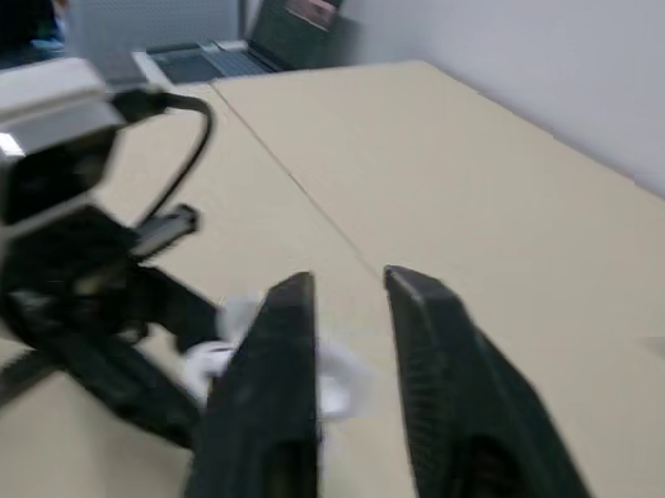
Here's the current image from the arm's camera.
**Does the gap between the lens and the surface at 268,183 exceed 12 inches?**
Yes.

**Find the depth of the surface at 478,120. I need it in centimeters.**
70.6 centimeters, roughly.

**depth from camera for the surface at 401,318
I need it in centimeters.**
The depth is 8.7 centimeters.

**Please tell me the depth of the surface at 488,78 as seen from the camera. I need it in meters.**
It's roughly 0.807 meters from the lens.

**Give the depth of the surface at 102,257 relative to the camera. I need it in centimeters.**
Looks like 19.0 centimeters.

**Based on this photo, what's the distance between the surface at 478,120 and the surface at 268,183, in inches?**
Roughly 14.0 inches in a straight line.

